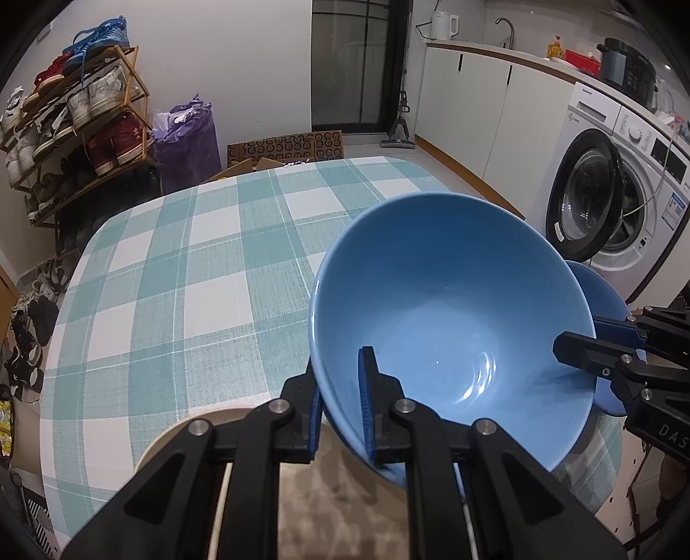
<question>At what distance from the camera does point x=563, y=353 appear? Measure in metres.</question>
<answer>Maybe 0.109m.</answer>
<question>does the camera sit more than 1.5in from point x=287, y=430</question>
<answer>yes</answer>
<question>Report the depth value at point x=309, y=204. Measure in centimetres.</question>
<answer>The depth is 38.2cm.</answer>
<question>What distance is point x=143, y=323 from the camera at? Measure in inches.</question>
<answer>About 9.2in from the camera.</answer>
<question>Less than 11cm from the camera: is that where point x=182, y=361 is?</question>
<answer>no</answer>
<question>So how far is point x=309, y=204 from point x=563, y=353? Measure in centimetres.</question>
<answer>It's about 36.2cm.</answer>
